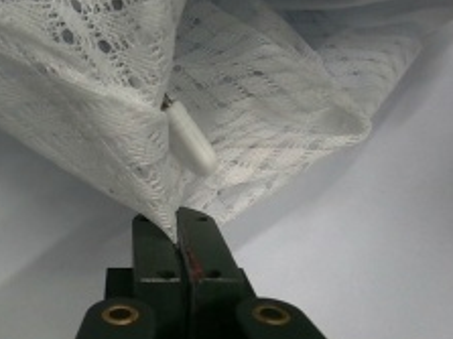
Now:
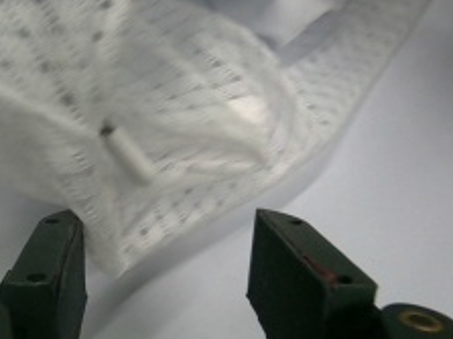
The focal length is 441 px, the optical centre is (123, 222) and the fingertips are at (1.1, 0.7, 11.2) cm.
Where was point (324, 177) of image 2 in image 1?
[343, 179]
